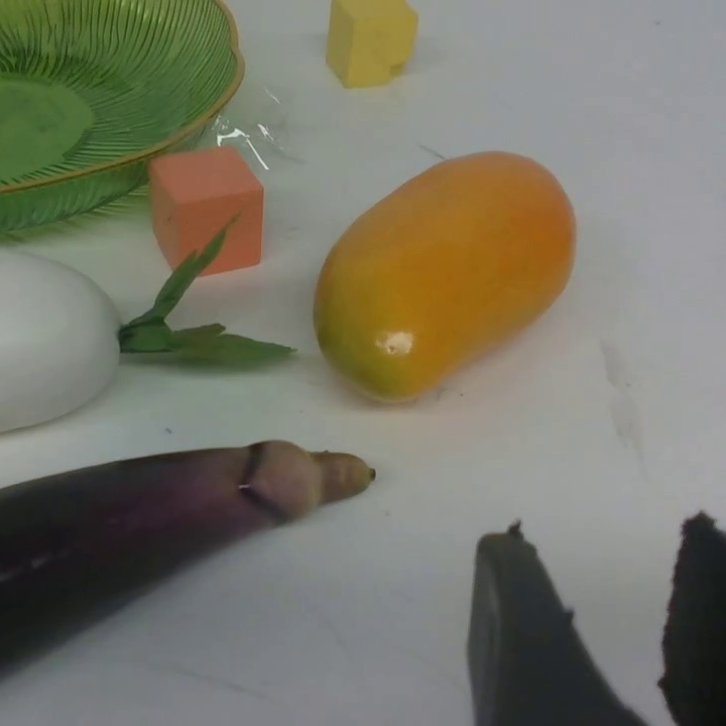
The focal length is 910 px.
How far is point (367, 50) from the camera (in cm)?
46.0
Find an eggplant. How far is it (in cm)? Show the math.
Position in the image: (17, 565)
Edges: (2, 489), (76, 632)
Size in pixels = sqrt((76 - 2)^2 + (632 - 489)^2) = 161 px
Real size: about 3.9 cm
Distance from the camera = focal length * real size / size in pixels = 910 * 3.9 / 161 = 22.0 cm
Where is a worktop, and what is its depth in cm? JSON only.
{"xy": [692, 252], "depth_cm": 36.9}
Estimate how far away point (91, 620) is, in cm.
22.5
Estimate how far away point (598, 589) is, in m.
0.253
